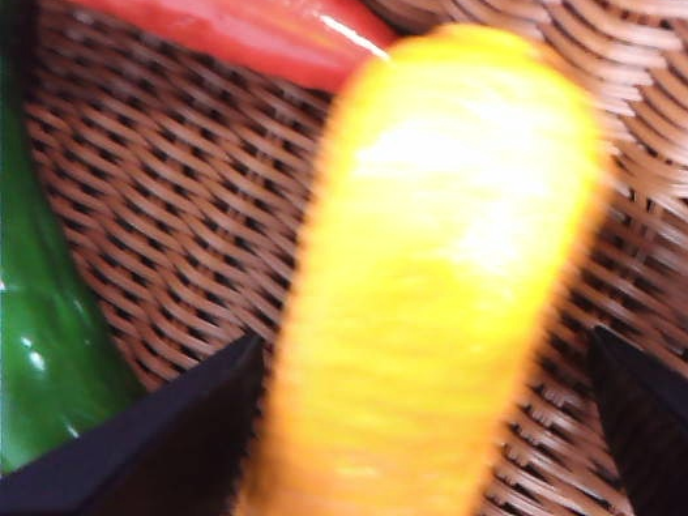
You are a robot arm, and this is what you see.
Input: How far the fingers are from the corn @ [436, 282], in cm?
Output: 3.7 centimeters
